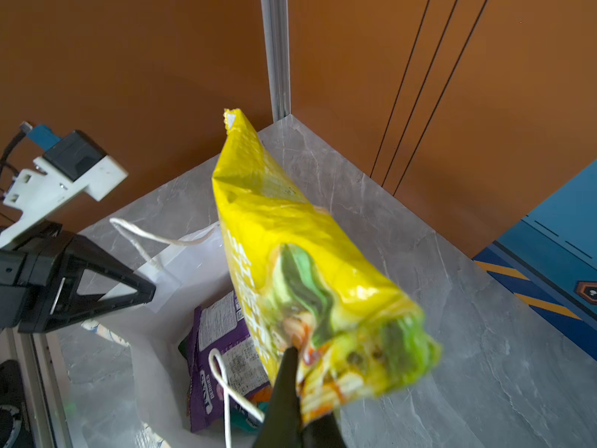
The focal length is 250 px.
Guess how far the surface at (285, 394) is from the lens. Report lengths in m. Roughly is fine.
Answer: Roughly 0.07 m from the viewpoint.
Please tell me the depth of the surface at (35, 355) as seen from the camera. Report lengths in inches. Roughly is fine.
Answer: I'd estimate 18 in.
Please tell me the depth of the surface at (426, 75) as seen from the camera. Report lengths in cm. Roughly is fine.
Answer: The camera is 40 cm from the surface at (426, 75).
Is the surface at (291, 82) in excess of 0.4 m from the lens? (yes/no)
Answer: Yes
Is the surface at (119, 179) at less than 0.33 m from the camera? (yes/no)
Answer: Yes
